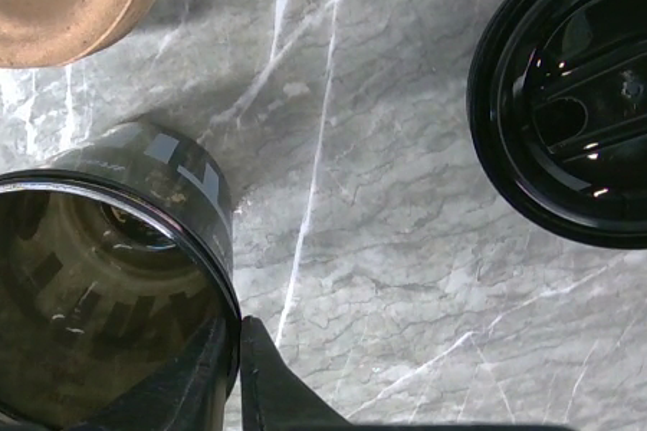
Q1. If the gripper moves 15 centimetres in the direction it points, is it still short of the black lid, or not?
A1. No.

